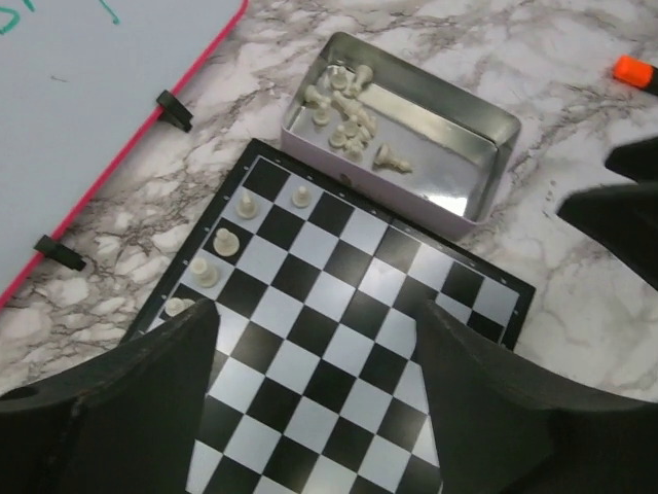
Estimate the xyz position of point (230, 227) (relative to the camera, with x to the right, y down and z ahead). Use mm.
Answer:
(-81, -16, 371)

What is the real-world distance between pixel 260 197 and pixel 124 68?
144 mm

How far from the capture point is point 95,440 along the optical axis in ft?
0.22

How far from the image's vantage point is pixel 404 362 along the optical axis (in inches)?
14.09

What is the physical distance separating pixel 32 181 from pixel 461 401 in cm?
34.9

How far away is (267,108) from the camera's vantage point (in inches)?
16.62

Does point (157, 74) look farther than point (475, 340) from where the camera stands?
Yes

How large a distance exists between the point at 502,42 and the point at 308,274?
33.2cm

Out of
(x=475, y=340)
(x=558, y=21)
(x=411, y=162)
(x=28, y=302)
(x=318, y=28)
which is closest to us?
(x=475, y=340)

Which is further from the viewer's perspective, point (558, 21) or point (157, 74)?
point (558, 21)

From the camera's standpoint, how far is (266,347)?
0.35 metres

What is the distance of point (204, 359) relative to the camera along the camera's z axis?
0.12 metres

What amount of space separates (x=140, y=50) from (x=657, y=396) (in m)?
0.53

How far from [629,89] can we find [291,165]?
38.4cm

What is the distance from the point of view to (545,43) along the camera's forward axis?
480 millimetres

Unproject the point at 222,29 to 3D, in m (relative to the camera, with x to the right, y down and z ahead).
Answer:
(-0.095, -0.195, 0.401)

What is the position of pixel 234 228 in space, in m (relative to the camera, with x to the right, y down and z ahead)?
(-0.078, -0.015, 0.371)

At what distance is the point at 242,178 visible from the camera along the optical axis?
1.259 ft

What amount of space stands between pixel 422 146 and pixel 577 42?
233 mm

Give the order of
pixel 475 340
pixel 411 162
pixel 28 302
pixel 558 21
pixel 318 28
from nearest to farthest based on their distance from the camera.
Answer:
1. pixel 475 340
2. pixel 28 302
3. pixel 411 162
4. pixel 318 28
5. pixel 558 21

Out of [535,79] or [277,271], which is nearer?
[277,271]

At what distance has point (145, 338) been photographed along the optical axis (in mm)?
106

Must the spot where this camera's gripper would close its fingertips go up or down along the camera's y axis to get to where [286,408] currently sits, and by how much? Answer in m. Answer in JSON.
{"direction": "down", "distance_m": 0.103}

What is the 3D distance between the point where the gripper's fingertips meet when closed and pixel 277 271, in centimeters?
22.0

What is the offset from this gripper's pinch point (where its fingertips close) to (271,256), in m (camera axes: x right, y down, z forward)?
(-0.042, -0.012, 0.219)

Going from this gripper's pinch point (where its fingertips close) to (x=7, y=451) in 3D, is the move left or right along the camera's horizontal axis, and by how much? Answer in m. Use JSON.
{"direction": "left", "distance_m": 0.032}

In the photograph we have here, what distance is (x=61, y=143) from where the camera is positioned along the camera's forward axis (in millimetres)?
333
